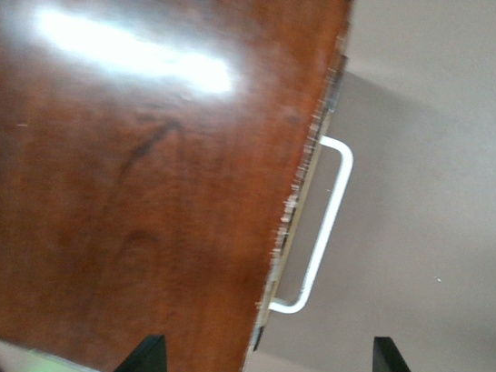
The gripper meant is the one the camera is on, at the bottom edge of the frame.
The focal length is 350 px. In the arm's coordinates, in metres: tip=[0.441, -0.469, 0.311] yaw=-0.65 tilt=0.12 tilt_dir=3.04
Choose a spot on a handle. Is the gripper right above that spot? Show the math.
Handle: pixel (277, 305)
Where the gripper would land: (309, 231)
Offset right in the picture ≈ -0.022 m
Offset up in the picture ≈ -0.043 m
Picture right, in the arm's axes = (cos(yaw), sin(yaw)) = (cos(-0.65), sin(-0.65)) = (0.796, -0.605)
Picture up, in the arm's axes = (-sin(yaw), cos(yaw)) = (0.605, 0.796)
Move = offset right × picture right + offset up × picture up = -0.022 × (0.796, -0.605) + (-0.043) × (0.605, 0.796) = (-0.044, -0.021) m
Target = tip + move = (0.441, -0.469) + (-0.044, -0.021) = (0.397, -0.490) m
Distance to move = √((-0.044)² + (-0.021)²) = 0.049 m
Lined up (within 0.02 m)? 0.049 ≥ 0.02, so no
